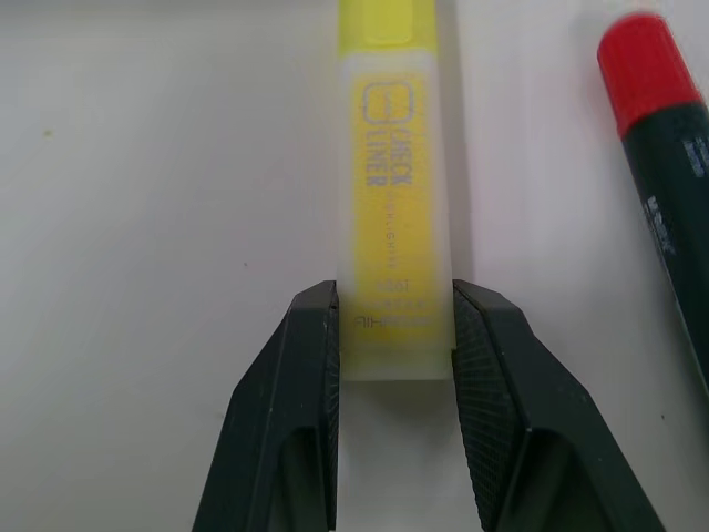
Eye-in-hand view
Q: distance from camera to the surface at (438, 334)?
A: 8.4 centimeters
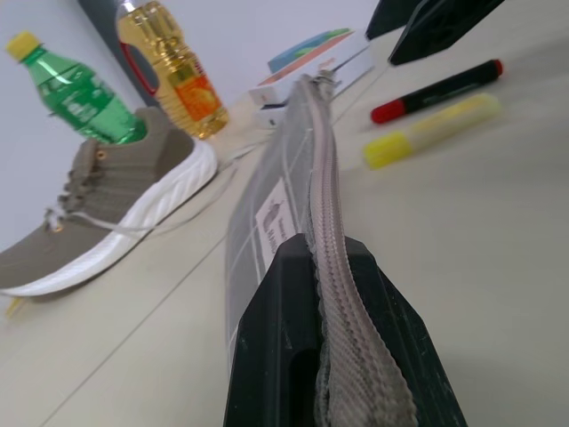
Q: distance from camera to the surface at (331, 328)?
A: 6.0 centimeters
